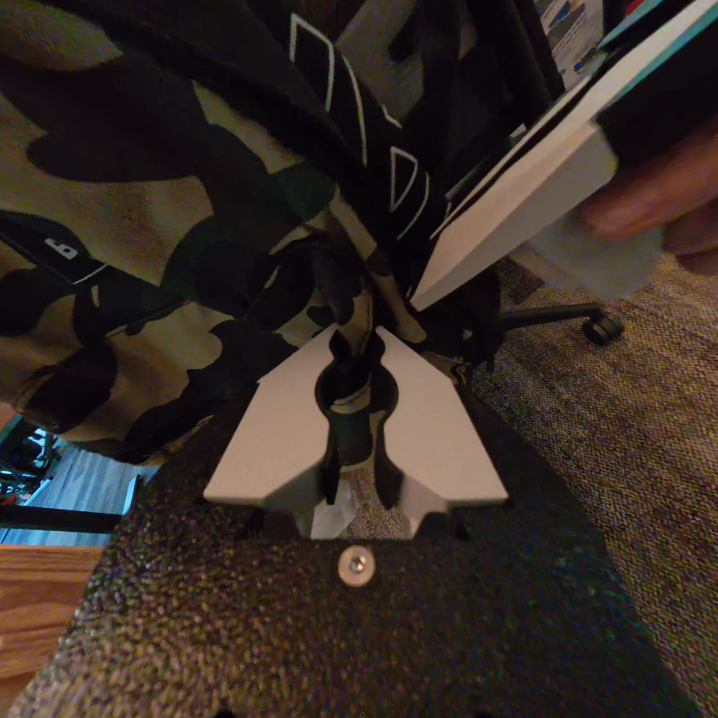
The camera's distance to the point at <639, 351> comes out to 24.5 inches.
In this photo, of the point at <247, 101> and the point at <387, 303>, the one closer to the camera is the point at <247, 101>.
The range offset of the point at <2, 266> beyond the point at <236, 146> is 2.4 inches.
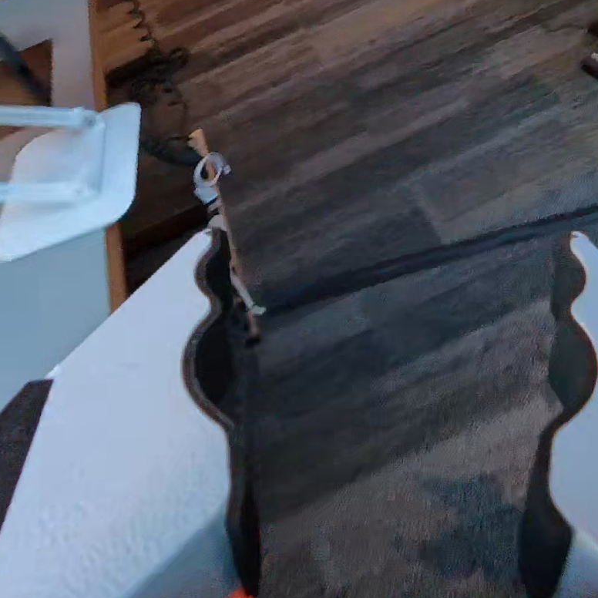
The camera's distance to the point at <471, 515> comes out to 42.0 inches.
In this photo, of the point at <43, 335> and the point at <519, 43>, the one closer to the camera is the point at <43, 335>.
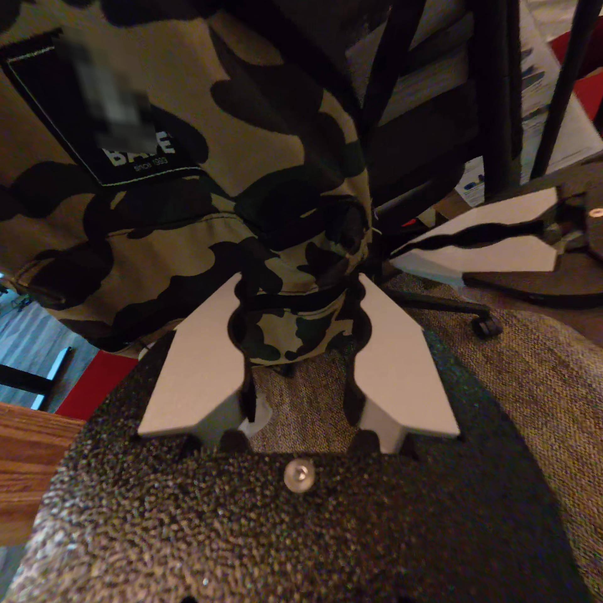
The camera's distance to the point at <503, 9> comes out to 8.8 inches.
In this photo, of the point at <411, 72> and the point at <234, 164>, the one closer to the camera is the point at <234, 164>.
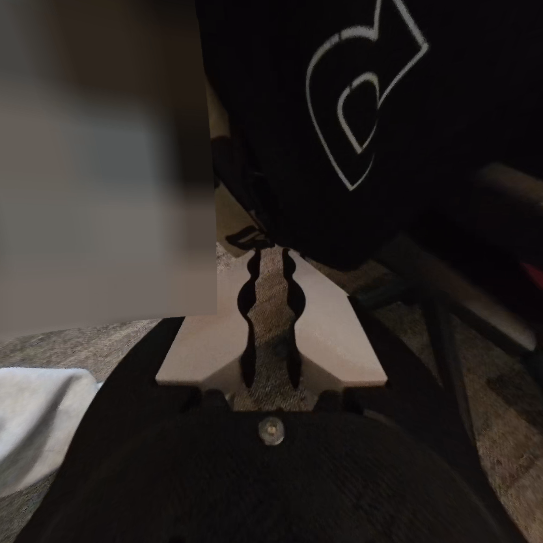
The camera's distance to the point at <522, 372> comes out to 21.6 inches.
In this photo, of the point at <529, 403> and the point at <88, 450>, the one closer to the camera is the point at <88, 450>.
